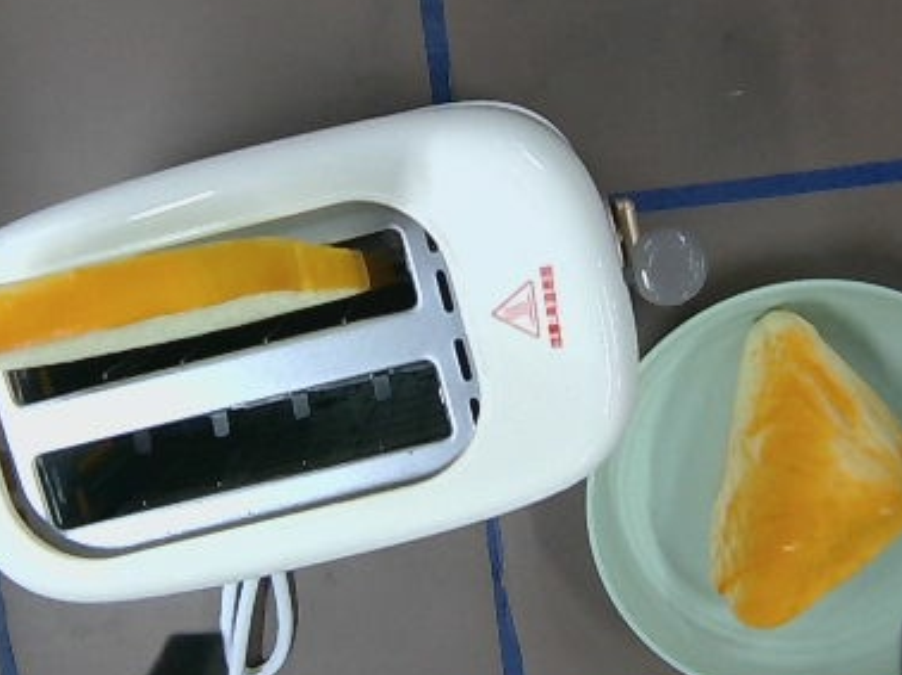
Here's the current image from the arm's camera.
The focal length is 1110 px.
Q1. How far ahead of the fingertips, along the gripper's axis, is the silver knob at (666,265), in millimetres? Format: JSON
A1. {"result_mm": 341}

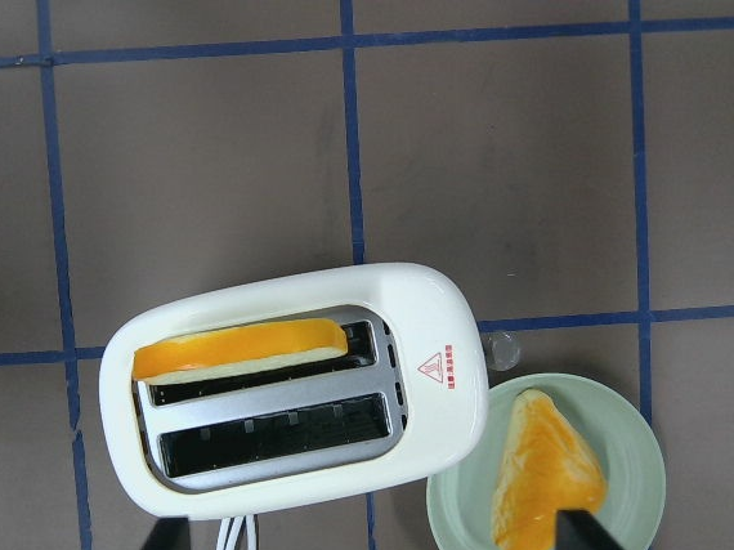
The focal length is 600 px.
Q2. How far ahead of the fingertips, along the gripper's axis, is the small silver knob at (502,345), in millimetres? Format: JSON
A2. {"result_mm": 205}

